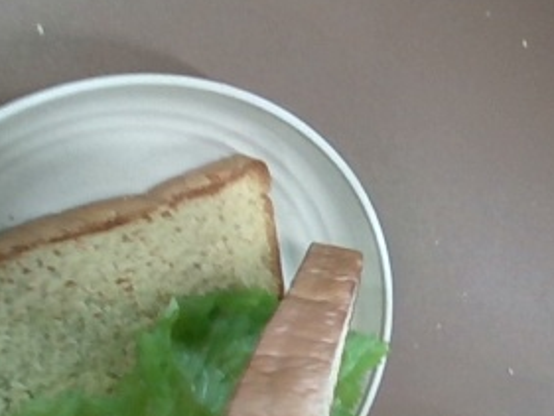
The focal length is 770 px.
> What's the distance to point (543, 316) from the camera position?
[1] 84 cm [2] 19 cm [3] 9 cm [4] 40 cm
4
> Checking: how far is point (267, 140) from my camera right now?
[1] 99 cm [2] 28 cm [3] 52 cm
2
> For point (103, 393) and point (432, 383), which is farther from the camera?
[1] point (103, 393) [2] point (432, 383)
2
